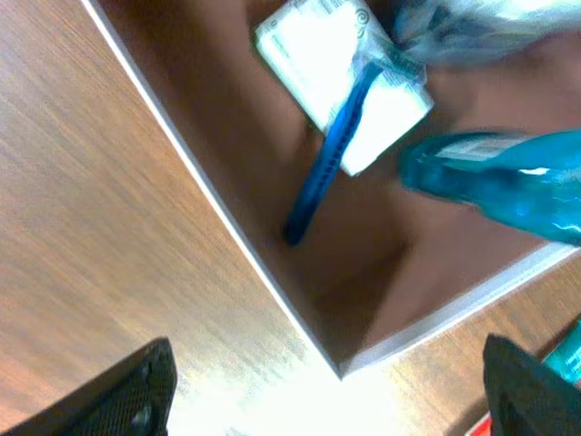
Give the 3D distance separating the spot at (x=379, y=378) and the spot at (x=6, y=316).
24 centimetres
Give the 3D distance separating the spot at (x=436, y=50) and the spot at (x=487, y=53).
3 centimetres
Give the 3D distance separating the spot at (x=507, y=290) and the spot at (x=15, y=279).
27 centimetres
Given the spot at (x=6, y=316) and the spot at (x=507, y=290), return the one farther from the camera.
the spot at (x=6, y=316)
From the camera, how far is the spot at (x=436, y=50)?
19 centimetres
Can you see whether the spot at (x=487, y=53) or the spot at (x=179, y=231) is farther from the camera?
the spot at (x=179, y=231)
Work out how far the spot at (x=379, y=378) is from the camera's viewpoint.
27 centimetres
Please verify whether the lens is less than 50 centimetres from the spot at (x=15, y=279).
yes
